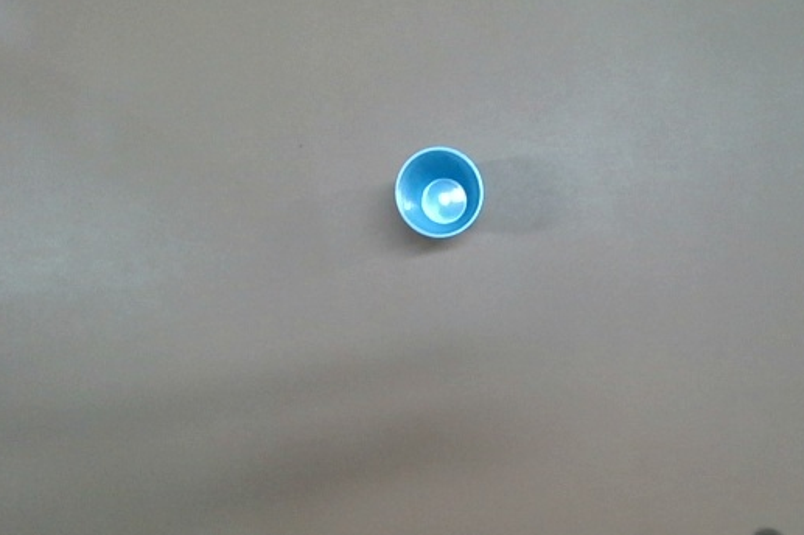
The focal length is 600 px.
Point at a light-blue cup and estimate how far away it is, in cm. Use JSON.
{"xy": [439, 185], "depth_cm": 61.3}
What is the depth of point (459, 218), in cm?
61.1
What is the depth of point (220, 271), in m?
0.652
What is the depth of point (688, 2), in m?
0.611
